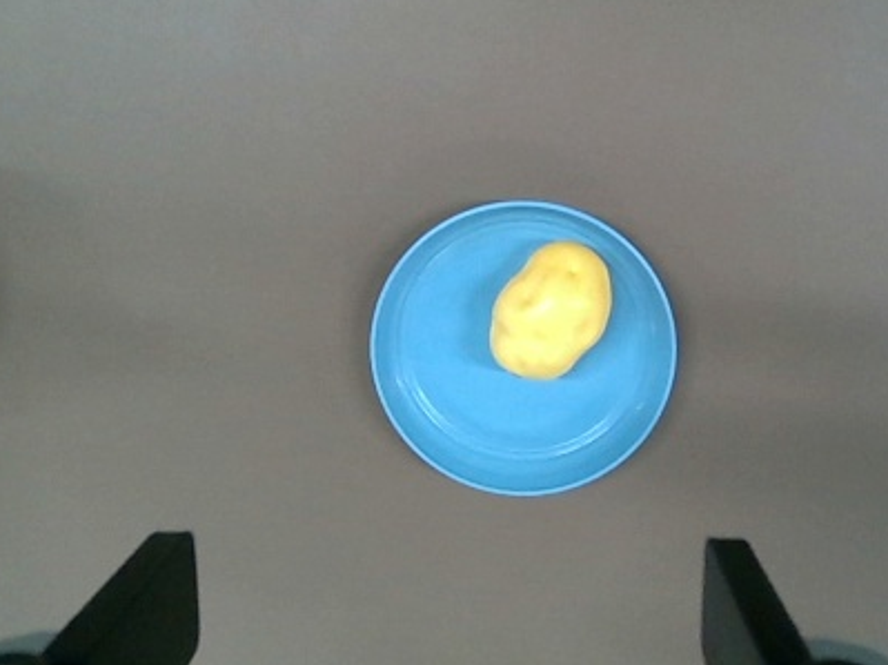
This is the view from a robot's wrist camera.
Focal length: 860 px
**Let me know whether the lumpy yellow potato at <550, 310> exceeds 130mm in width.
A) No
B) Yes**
A

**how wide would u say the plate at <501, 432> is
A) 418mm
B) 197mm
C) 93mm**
B

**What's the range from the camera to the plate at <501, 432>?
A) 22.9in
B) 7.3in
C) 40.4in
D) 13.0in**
A

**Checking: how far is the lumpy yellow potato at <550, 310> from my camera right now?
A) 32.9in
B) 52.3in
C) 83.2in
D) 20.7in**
D

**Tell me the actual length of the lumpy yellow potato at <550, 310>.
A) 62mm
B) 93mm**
B

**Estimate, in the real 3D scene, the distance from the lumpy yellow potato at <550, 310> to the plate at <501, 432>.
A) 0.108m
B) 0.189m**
A

